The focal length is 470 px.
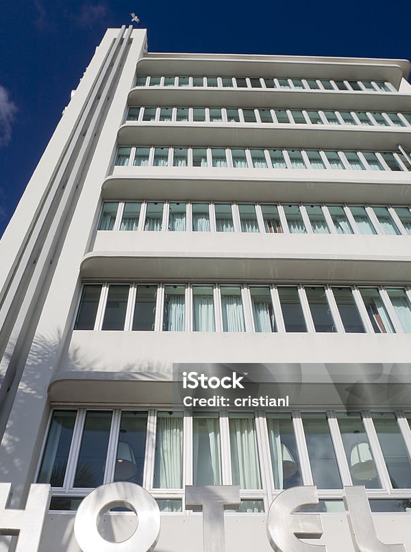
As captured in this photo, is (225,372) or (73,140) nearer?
(225,372)

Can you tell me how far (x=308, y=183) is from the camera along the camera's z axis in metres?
15.7

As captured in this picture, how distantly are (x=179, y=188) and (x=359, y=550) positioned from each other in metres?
11.8

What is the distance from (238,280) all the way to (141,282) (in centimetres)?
268

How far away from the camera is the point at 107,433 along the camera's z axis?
967 centimetres

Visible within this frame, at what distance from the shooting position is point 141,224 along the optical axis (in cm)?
1489

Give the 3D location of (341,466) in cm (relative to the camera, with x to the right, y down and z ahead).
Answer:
(266, 373, 924)

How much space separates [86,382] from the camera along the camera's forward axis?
966cm

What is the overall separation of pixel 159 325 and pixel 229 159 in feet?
29.2

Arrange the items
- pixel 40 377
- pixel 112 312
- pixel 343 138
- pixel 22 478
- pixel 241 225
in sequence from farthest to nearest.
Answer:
1. pixel 343 138
2. pixel 241 225
3. pixel 112 312
4. pixel 40 377
5. pixel 22 478

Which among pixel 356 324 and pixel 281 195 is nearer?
pixel 356 324

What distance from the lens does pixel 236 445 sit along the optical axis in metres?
9.56

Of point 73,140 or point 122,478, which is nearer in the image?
point 122,478

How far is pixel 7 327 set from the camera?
1078cm

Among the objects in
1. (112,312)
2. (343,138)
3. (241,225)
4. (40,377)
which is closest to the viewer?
(40,377)

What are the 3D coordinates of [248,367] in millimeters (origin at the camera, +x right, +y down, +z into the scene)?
(957, 2046, 10512)

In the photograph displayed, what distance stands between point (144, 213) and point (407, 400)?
9392 millimetres

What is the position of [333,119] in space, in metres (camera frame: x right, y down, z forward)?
(5.73, -7.04, 21.07)

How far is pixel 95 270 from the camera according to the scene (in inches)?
496

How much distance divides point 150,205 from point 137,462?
349 inches

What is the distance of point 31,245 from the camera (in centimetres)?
1225

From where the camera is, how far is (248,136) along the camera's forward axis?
1841cm

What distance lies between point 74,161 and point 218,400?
9933mm
